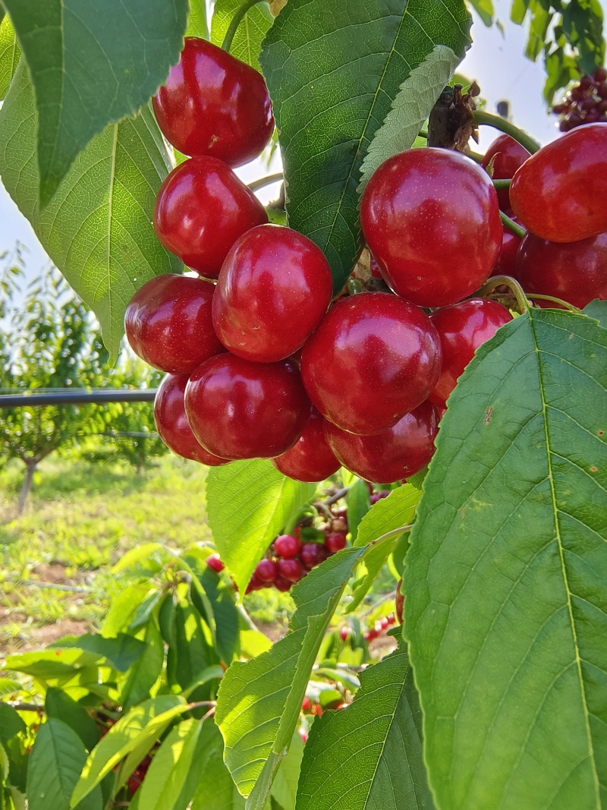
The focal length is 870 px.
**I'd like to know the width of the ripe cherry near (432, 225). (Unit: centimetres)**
About 2.6 cm.

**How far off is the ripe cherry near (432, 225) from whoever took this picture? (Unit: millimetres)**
About 144 mm.

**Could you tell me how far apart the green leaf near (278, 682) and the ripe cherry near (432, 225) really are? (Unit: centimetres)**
About 11.3 cm.

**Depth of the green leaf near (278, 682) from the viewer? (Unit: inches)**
About 7.9 in.

